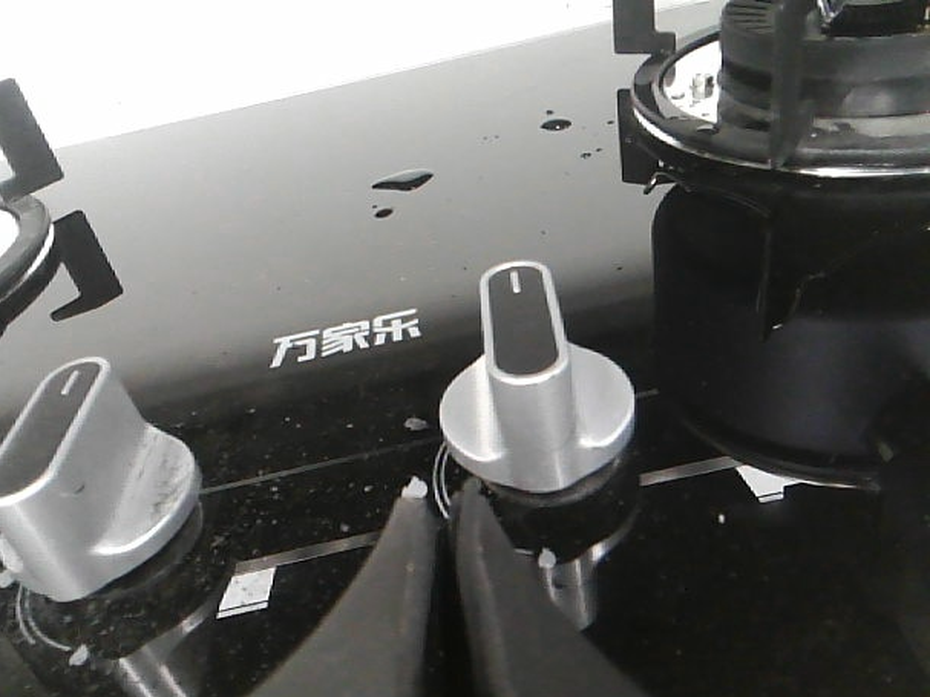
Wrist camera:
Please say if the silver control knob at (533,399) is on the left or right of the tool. right
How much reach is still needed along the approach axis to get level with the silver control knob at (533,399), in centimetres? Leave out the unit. 3.2
